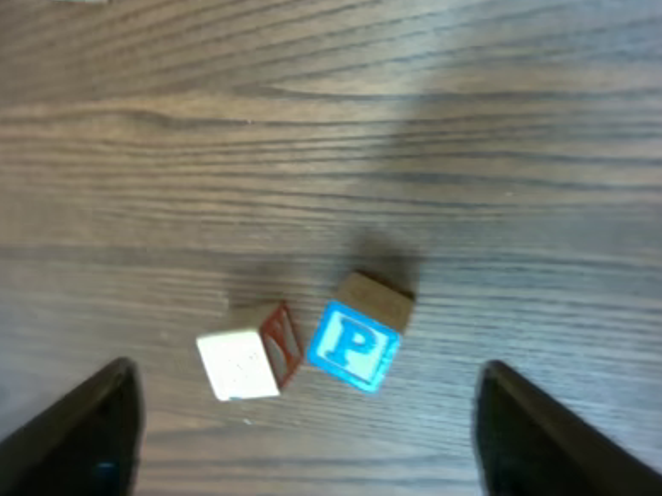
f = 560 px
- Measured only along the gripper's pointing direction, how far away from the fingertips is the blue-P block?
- 9.0 centimetres more.
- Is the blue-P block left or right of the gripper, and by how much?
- Approximately 1.7 centimetres to the right.
